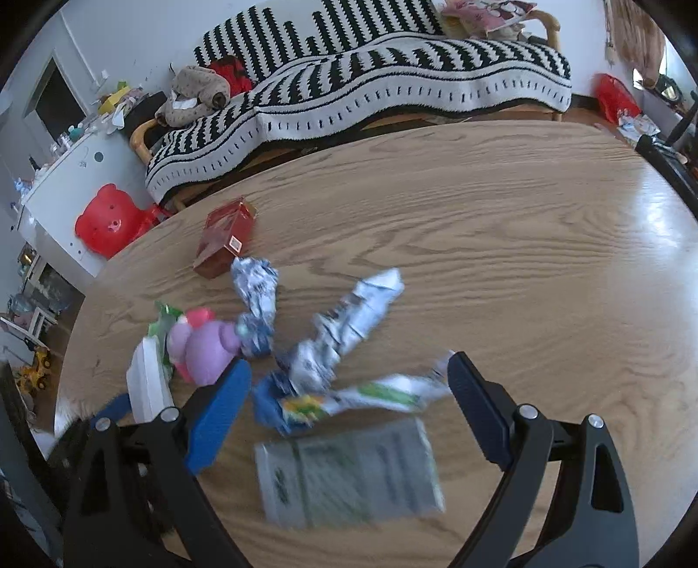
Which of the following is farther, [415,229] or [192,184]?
[192,184]

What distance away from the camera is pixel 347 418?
14.7 centimetres

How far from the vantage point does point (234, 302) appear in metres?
0.227

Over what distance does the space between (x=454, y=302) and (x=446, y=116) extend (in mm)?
729

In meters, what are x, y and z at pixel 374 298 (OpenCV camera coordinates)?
(0.014, 0.008, 0.160)

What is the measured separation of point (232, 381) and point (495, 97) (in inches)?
34.99

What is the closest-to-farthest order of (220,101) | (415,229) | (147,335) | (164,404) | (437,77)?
(164,404), (415,229), (147,335), (437,77), (220,101)

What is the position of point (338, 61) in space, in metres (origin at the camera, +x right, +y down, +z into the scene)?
(-0.038, -0.719, 0.633)

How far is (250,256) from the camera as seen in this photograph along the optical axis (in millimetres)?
255

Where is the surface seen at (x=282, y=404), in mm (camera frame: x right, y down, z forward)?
(-38, 67, 137)

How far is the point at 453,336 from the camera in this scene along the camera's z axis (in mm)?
155

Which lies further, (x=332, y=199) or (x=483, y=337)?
(x=332, y=199)

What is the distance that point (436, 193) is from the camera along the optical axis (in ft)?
0.743

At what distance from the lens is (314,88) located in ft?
2.013

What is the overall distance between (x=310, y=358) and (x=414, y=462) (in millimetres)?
78

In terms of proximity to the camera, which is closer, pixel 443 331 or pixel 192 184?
pixel 443 331

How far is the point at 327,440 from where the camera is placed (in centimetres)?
12.8

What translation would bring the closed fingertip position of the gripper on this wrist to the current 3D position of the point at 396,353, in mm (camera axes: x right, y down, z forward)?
(28, 5, 32)

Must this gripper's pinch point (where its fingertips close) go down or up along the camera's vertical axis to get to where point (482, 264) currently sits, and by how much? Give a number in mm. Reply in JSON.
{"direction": "up", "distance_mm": 52}

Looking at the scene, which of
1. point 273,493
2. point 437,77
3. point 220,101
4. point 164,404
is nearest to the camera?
point 273,493

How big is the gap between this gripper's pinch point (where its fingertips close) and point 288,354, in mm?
38

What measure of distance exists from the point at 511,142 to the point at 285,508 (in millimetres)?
398

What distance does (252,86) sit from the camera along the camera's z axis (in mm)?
917

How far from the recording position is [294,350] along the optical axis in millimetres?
142

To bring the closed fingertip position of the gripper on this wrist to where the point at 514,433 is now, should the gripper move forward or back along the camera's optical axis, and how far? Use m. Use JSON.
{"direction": "back", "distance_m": 0.068}

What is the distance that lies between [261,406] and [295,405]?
2.3 cm

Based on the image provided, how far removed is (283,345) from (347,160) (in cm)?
23.0
